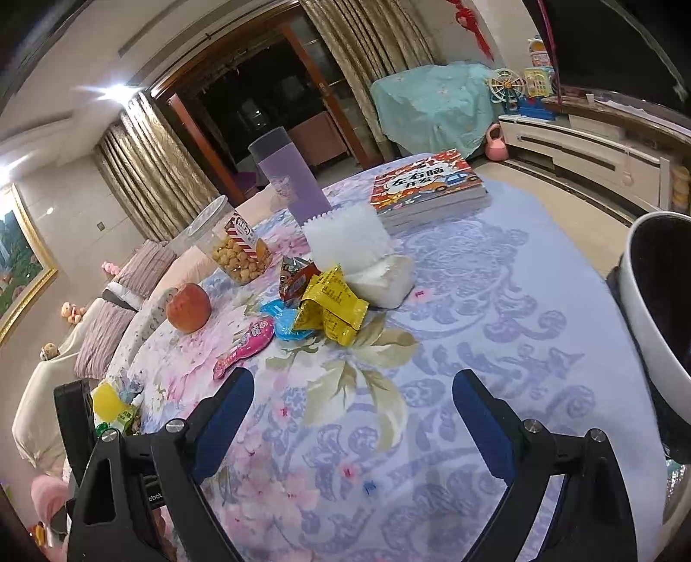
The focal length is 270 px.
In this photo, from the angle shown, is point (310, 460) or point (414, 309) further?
point (414, 309)

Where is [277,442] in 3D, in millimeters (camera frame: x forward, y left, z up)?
(190, 61, -120)

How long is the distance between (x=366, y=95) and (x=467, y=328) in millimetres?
2553

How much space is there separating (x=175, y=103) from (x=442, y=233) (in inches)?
121.47

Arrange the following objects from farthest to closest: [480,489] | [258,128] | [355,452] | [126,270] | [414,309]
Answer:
[258,128]
[126,270]
[414,309]
[355,452]
[480,489]

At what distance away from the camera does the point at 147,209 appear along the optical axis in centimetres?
215.3

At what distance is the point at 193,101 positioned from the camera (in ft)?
7.21

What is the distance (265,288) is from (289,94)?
3471 millimetres

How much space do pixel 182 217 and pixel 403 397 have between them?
298.5 cm

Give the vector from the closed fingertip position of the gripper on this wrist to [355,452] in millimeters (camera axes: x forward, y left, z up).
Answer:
(27, -2, -68)

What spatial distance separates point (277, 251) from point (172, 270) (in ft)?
6.34

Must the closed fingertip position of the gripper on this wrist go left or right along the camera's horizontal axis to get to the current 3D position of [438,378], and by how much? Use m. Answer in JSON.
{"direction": "right", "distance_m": 0.058}

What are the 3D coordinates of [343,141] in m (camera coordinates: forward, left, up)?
(3.174, 0.108, 2.109)

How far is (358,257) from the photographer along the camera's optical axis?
24.9 cm

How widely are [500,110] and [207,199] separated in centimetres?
269.3

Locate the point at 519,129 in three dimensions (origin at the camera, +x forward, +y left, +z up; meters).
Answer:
(1.127, -1.014, 1.005)

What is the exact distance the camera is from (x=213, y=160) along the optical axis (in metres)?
2.23

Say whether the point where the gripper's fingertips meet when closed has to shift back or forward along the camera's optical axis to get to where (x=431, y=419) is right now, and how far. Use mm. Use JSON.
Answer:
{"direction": "forward", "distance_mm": 22}

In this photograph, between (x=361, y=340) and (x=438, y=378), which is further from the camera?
(x=361, y=340)

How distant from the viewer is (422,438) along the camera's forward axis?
5.68 inches

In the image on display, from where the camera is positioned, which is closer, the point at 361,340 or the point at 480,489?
the point at 480,489

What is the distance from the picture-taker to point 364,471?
14.4cm

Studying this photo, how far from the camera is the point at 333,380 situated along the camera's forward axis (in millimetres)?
210

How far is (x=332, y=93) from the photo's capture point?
2055mm

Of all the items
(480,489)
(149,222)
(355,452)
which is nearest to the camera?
(480,489)

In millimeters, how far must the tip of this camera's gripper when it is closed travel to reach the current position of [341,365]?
91

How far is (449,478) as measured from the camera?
0.12 meters
